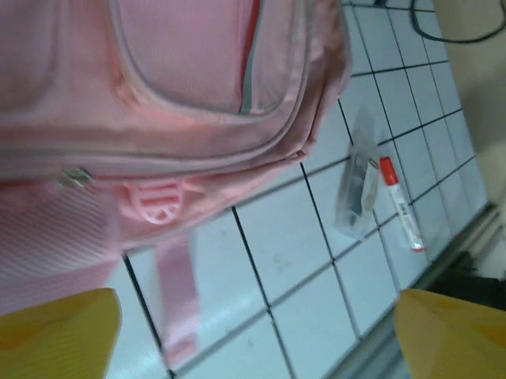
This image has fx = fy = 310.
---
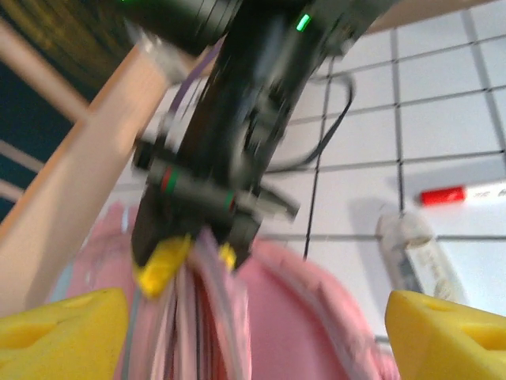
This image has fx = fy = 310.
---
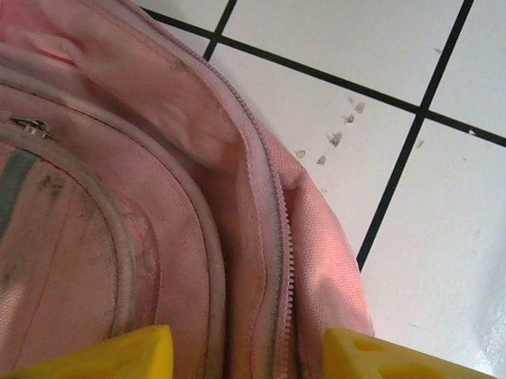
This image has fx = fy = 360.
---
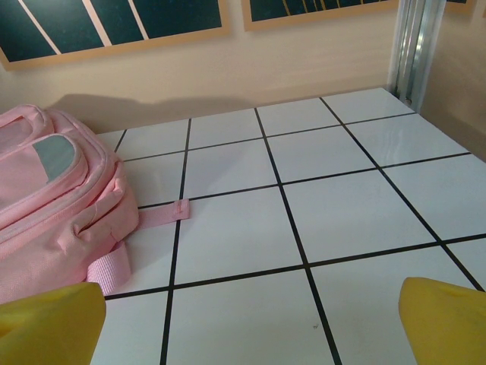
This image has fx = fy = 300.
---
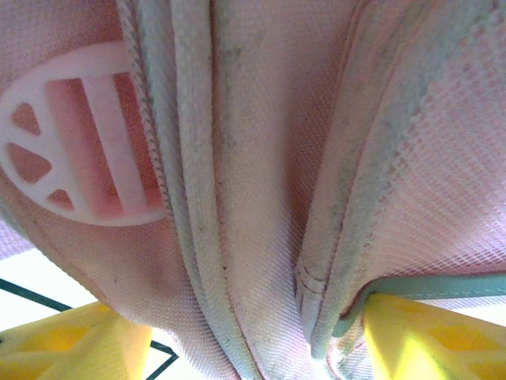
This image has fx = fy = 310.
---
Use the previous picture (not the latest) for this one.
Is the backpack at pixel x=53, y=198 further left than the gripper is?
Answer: Yes.
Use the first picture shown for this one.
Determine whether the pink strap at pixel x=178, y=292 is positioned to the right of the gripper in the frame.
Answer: No.
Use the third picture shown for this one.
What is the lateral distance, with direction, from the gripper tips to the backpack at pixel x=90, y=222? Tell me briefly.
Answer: About 2.0 in left, I think.
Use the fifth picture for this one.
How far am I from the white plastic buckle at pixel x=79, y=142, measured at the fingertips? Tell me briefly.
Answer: Distance is 2.6 in.
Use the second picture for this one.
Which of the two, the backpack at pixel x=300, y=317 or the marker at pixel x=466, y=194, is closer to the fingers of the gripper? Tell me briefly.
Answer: The backpack — that one's closer.
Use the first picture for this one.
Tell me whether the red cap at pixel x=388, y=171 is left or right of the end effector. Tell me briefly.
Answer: Hmm, right.
